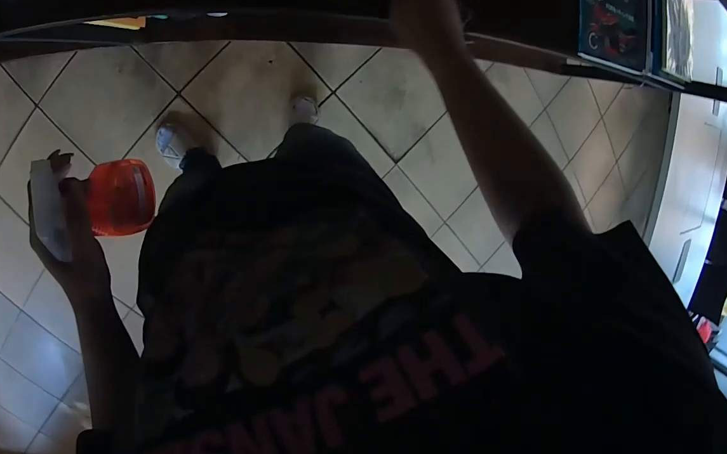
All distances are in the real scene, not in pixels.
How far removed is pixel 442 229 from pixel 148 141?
143.3 centimetres

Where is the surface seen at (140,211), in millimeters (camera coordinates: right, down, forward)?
(-267, -14, 413)

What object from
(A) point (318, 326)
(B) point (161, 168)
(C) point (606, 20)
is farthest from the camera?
(B) point (161, 168)

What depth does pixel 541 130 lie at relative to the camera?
6.683 ft

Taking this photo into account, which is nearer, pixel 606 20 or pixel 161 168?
pixel 606 20

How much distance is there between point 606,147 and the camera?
7.602 feet

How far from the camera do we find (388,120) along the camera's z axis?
1.595 metres

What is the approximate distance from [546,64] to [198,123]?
1217mm

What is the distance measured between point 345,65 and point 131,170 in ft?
3.888

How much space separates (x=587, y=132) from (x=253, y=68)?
2056 mm

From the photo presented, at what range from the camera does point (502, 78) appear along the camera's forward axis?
1.785m

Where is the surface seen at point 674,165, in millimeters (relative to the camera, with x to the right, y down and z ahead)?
(1443, -244, 1364)

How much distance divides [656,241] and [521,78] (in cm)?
108.0

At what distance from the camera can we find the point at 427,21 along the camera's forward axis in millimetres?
404

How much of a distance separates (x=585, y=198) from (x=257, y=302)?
2690mm

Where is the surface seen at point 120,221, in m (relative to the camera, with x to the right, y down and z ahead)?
(-0.266, -0.001, 0.368)

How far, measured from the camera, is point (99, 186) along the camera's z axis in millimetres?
339

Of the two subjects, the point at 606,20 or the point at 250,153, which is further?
the point at 250,153

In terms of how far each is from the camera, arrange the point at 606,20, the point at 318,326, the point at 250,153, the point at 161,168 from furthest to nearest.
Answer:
1. the point at 250,153
2. the point at 161,168
3. the point at 606,20
4. the point at 318,326

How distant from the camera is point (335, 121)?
4.873 feet

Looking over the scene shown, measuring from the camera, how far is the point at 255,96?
1337mm

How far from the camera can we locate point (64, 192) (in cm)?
26.1
